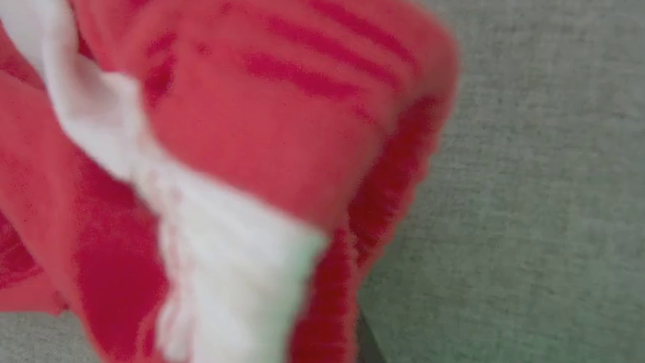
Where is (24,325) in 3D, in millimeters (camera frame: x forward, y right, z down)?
(110, -88, 43)

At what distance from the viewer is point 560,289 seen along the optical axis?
0.081 m

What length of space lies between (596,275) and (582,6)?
0.181 feet

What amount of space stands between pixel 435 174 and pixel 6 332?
0.428ft

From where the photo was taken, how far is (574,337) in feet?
0.260

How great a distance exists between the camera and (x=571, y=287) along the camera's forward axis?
81 mm

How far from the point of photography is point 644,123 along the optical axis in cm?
8.3

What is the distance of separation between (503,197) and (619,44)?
1.52 inches

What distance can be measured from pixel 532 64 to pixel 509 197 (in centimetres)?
2.8

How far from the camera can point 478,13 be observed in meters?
0.093

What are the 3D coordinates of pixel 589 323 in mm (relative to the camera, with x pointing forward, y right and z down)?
(79, 52, 28)

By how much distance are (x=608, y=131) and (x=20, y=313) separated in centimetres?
15.7

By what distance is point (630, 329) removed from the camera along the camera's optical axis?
0.078 meters

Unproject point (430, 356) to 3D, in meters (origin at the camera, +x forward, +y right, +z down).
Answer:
(0.084, 0.023, 0.037)

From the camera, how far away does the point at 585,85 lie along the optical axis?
0.086 m

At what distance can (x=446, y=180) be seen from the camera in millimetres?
88

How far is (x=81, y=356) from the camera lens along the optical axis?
104mm
